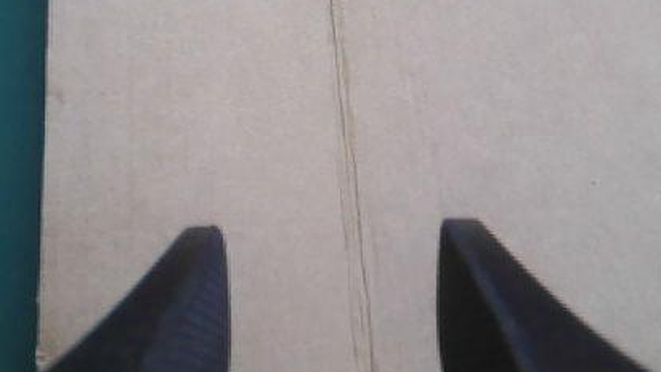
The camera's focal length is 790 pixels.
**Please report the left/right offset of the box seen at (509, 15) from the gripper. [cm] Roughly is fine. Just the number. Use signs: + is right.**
7

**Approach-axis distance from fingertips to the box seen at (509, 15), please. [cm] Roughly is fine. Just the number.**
19

